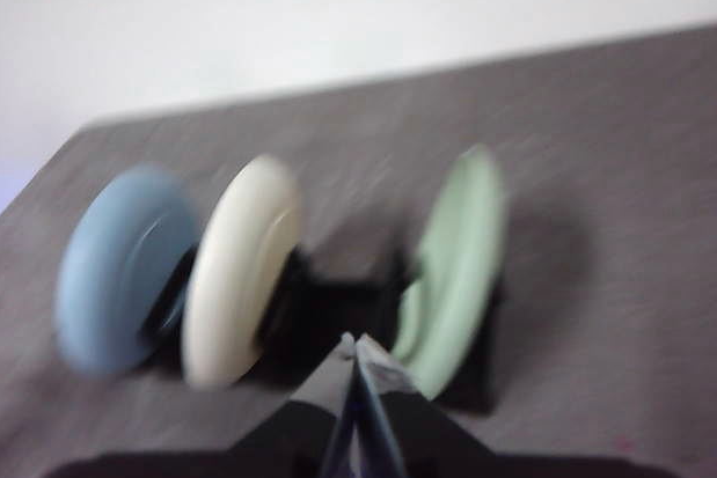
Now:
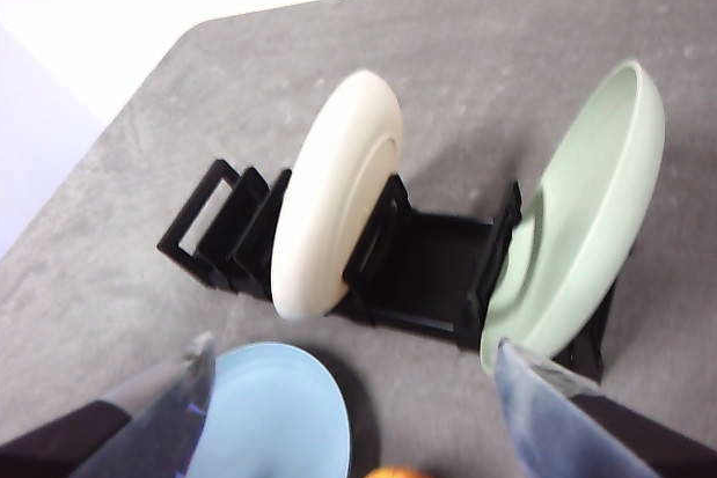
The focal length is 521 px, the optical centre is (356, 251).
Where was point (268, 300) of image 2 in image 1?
[177, 378]
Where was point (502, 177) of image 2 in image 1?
[389, 248]
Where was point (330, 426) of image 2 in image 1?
out of view
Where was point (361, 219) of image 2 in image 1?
[269, 288]
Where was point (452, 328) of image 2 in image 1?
hidden
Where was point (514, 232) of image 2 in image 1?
[405, 292]
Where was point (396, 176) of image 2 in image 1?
[298, 248]
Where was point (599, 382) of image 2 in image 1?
[487, 414]
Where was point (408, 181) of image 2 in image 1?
[308, 254]
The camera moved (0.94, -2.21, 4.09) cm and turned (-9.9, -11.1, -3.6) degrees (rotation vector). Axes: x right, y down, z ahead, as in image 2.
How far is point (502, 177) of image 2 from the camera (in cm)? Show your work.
In image 1: (389, 248)
Lens distortion: small
Without the rotation = (389, 248) rotated by (9.9, 11.1, 3.6) degrees = (498, 161)
Shift in y = 161 − 177 = -16 px
Pixels from centre = 161 − 251 = -90 px
Depth = (focal length × move down − pixels from centre × move ahead) ÷ shift = (521 × (-2.21) − (-90) × 4.09) ÷ (-16) = (-1151.41 − (-368.1)) ÷ (-16) = -783.31 ÷ (-16) = 49.0 cm
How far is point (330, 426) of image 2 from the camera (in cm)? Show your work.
In image 1: out of view, so can't triangulate
Estimated depth ≈ 40.5 cm
